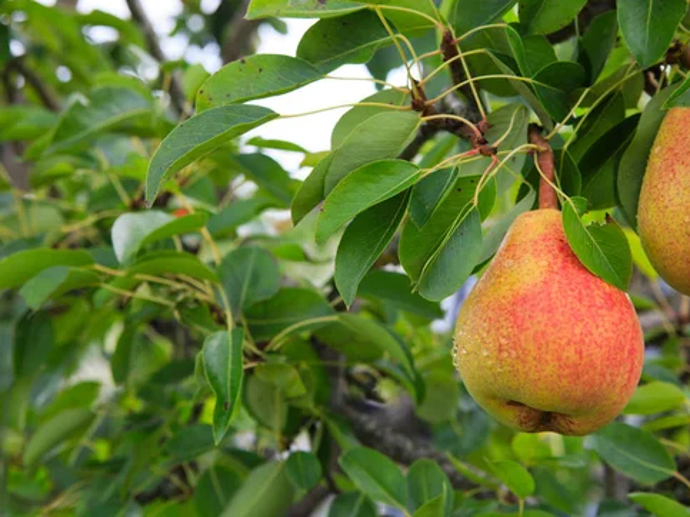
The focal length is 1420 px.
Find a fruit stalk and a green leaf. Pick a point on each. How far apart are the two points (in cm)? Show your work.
Fruit stalk: at (545, 169), depth ≈ 60.5 cm
Green leaf: at (640, 154), depth ≈ 62.7 cm
Gap in the image plane ≈ 4.4 cm
Depth gap = 62.7 − 60.5 = 2.2 cm
Distance = √(gap in the image plane² + depth gap²) = √(4.4² + 2.2²) = 4.9 cm
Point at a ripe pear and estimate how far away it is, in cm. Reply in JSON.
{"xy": [546, 334], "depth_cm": 54.2}
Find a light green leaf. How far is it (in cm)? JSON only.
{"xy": [200, 140], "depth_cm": 58.1}
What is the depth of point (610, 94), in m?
0.64
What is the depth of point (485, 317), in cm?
55.8
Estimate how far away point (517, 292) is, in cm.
55.6
